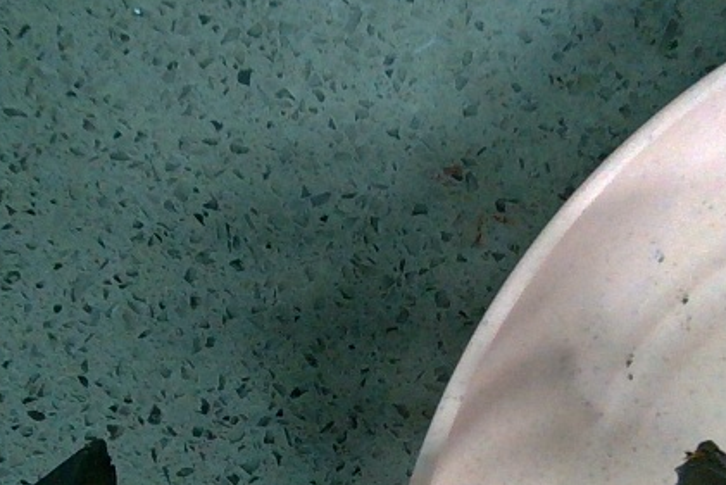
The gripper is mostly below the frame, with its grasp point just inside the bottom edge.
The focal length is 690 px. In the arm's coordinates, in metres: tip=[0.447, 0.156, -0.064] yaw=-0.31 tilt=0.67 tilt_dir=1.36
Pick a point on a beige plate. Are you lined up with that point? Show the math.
Beige plate: pixel (699, 299)
Going straight down, the gripper lands at: (389, 459)
Error right in the picture ≈ 0.055 m
Error up in the picture ≈ 0.029 m
Picture right, in the arm's axes = (cos(yaw), sin(yaw)) = (cos(-0.31), sin(-0.31)) = (0.952, -0.305)
Picture up, in the arm's axes = (-sin(yaw), cos(yaw)) = (0.305, 0.952)
Move = error right · picture right + error up · picture up = 0.055 · (0.952, -0.305) + 0.029 · (0.305, 0.952) = (0.061, 0.011) m
New position = tip + move = (0.447, 0.156) + (0.061, 0.011) = (0.508, 0.167) m
Distance to move = √(0.061² + 0.011²) = 0.062 m
Lined up (within 0.02 m)? 0.062 ≥ 0.02, so no
